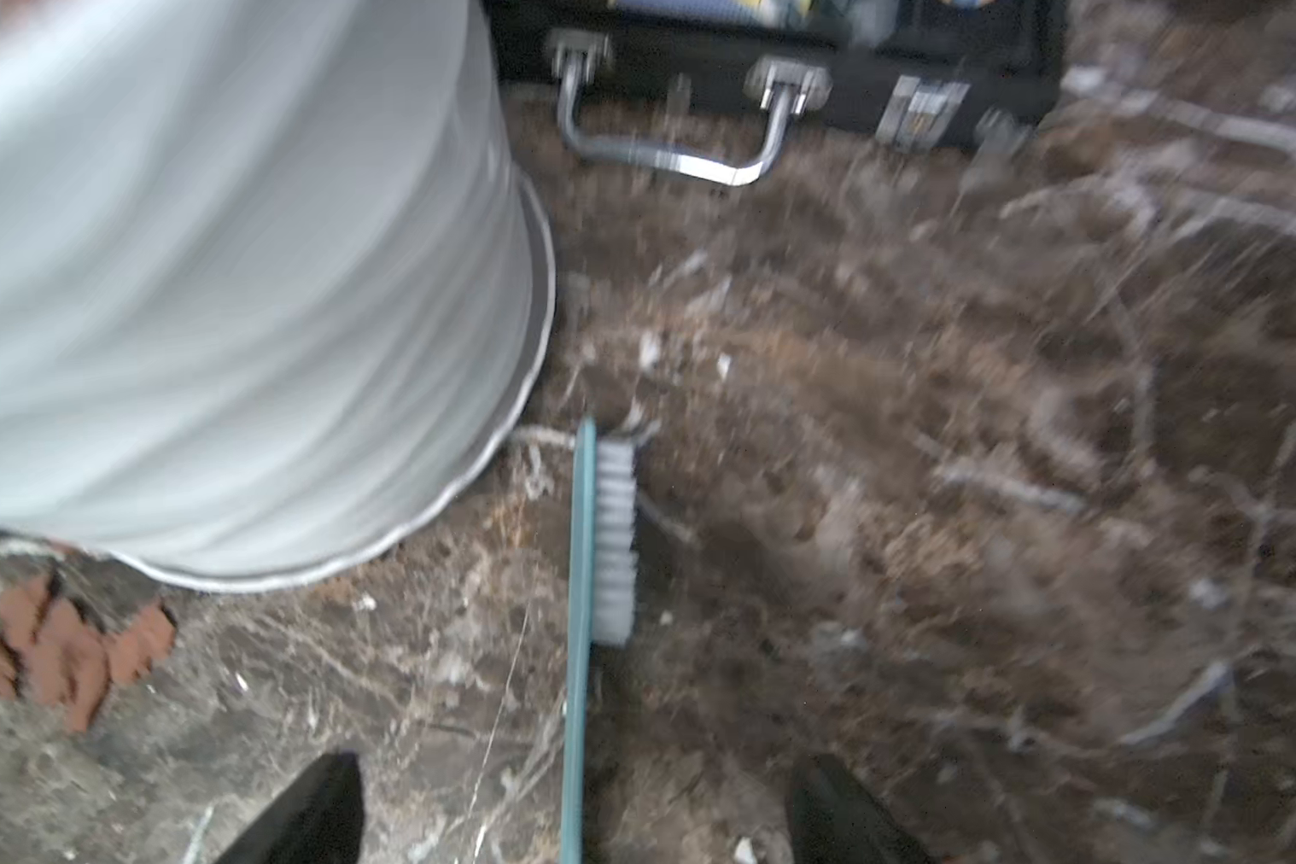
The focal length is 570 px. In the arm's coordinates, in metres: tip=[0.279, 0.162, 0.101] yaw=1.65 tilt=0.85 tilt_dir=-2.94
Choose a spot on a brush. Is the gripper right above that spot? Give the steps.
Brush: pixel (577, 676)
Going straight down, the gripper lands at: (610, 735)
Offset right in the picture ≈ -0.010 m
Offset up in the picture ≈ 0.017 m
Picture right, in the arm's axes = (cos(yaw), sin(yaw)) = (cos(1.65), sin(1.65)) = (-0.079, 0.997)
Picture up, in the arm's axes = (-sin(yaw), cos(yaw)) = (-0.997, -0.079)
Move = offset right × picture right + offset up × picture up = -0.010 × (-0.079, 0.997) + 0.017 × (-0.997, -0.079) = (-0.016, -0.011) m
Goal = tip + move = (0.279, 0.162) + (-0.016, -0.011) = (0.263, 0.151) m
Length of the move = √((-0.016)² + (-0.011)²) = 0.019 m
Lined up (within 0.02 m)? 0.019 < 0.02, so yes
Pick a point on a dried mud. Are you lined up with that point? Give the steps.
Dried mud: pixel (56, 650)
Going straight down, the gripper lands at: (610, 735)
Offset right in the picture ≈ -0.210 m
Offset up in the picture ≈ 0.024 m
Picture right, in the arm's axes = (cos(yaw), sin(yaw)) = (cos(1.65), sin(1.65)) = (-0.079, 0.997)
Picture up, in the arm's axes = (-sin(yaw), cos(yaw)) = (-0.997, -0.079)
Move = offset right × picture right + offset up × picture up = -0.210 × (-0.079, 0.997) + 0.024 × (-0.997, -0.079) = (-0.007, -0.211) m
Goal = tip + move = (0.279, 0.162) + (-0.007, -0.211) = (0.272, -0.049) m
Length of the move = √((-0.007)² + (-0.211)²) = 0.211 m
Lined up (within 0.02 m)? 0.211 ≥ 0.02, so no
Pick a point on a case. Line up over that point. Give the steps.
Case: pixel (854, 65)
Going straight down, the gripper lands at: (610, 735)
Offset right in the picture ≈ 0.106 m
Offset up in the picture ≈ 0.235 m
Picture right, in the arm's axes = (cos(yaw), sin(yaw)) = (cos(1.65), sin(1.65)) = (-0.079, 0.997)
Picture up, in the arm's axes = (-sin(yaw), cos(yaw)) = (-0.997, -0.079)
Move = offset right × picture right + offset up × picture up = 0.106 × (-0.079, 0.997) + 0.235 × (-0.997, -0.079) = (-0.243, 0.087) m
Goal = tip + move = (0.279, 0.162) + (-0.243, 0.087) = (0.036, 0.249) m
Length of the move = √((-0.243)² + 0.087²) = 0.258 m
Lined up already (within 0.02 m)? 0.258 ≥ 0.02, so no
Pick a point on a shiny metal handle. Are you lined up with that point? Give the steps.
Shiny metal handle: pixel (677, 153)
Going straight down, the gripper lands at: (610, 735)
Offset right in the picture ≈ 0.035 m
Offset up in the picture ≈ 0.225 m
Picture right, in the arm's axes = (cos(yaw), sin(yaw)) = (cos(1.65), sin(1.65)) = (-0.079, 0.997)
Picture up, in the arm's axes = (-sin(yaw), cos(yaw)) = (-0.997, -0.079)
Move = offset right × picture right + offset up × picture up = 0.035 × (-0.079, 0.997) + 0.225 × (-0.997, -0.079) = (-0.227, 0.017) m
Goal = tip + move = (0.279, 0.162) + (-0.227, 0.017) = (0.052, 0.179) m
Length of the move = √((-0.227)² + 0.017²) = 0.228 m
Lined up (within 0.02 m)? 0.228 ≥ 0.02, so no
